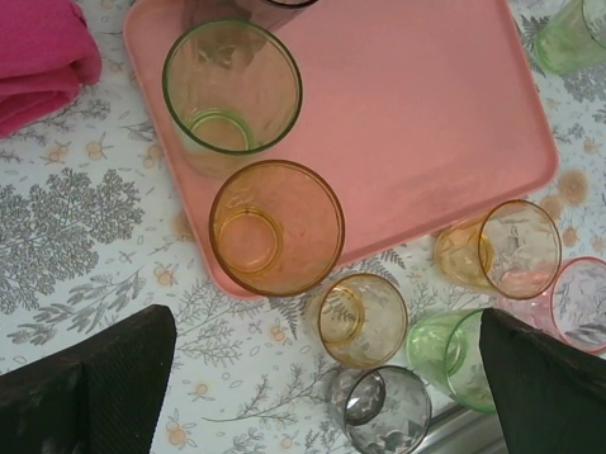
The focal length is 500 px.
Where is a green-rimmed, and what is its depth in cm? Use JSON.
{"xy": [443, 343], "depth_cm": 38.6}
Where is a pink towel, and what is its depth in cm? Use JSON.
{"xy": [9, 51], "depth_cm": 32.5}
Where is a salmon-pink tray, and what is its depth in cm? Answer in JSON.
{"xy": [422, 126], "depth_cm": 48.7}
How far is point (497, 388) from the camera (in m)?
0.133
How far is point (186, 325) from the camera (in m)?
0.417
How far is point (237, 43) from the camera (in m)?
0.315
